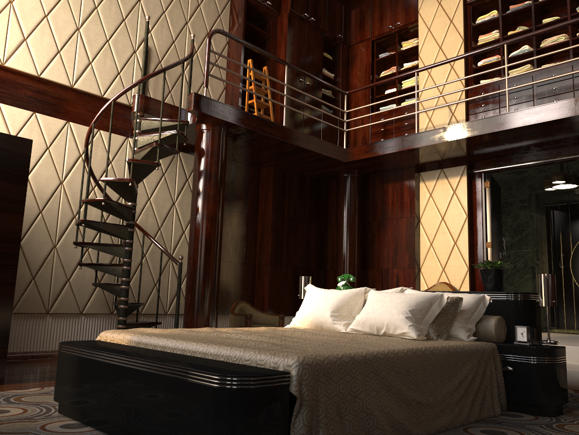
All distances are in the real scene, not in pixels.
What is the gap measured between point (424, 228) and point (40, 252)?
4095 mm

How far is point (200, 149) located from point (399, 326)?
283 cm

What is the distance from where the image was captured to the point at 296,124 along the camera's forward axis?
6.47 m

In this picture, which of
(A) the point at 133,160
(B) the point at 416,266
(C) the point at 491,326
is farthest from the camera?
(B) the point at 416,266

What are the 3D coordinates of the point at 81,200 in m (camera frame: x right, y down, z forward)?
(-1.73, -0.14, 4.31)

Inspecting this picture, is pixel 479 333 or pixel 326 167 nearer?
pixel 479 333

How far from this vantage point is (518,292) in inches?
123

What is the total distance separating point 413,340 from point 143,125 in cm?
321

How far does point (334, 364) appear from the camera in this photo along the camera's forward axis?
6.06ft

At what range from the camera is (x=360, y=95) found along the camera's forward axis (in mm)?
7141

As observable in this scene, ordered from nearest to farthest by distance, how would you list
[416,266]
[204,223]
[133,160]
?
[133,160]
[204,223]
[416,266]

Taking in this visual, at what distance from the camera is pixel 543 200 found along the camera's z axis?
278 inches

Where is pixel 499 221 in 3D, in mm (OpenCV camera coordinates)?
(2552, 49, 6262)

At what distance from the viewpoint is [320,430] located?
68.9 inches

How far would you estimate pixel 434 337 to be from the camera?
109 inches

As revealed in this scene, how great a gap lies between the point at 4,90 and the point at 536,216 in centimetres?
638

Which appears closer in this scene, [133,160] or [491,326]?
[491,326]

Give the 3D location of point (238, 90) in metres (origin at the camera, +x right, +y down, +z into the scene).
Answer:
(-0.60, -1.50, 6.08)

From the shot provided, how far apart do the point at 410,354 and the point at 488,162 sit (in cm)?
415

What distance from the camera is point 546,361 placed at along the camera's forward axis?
2745 millimetres

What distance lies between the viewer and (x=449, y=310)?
292 cm

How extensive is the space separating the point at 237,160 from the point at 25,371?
3.32m

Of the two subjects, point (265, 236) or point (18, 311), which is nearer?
point (18, 311)
